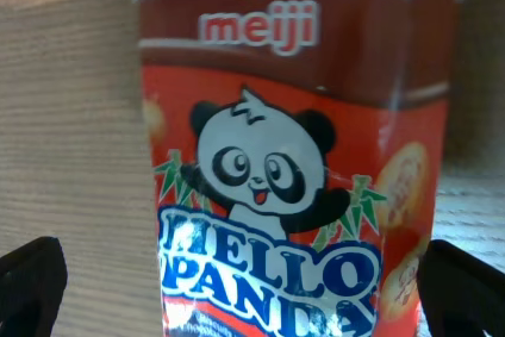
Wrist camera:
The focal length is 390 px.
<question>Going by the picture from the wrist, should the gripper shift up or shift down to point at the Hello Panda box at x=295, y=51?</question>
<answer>Up.</answer>
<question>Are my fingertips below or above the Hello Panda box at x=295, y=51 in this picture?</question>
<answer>Below.</answer>
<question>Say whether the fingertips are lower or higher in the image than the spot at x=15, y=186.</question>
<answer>Lower.</answer>
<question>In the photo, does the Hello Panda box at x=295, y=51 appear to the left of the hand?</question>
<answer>No.</answer>
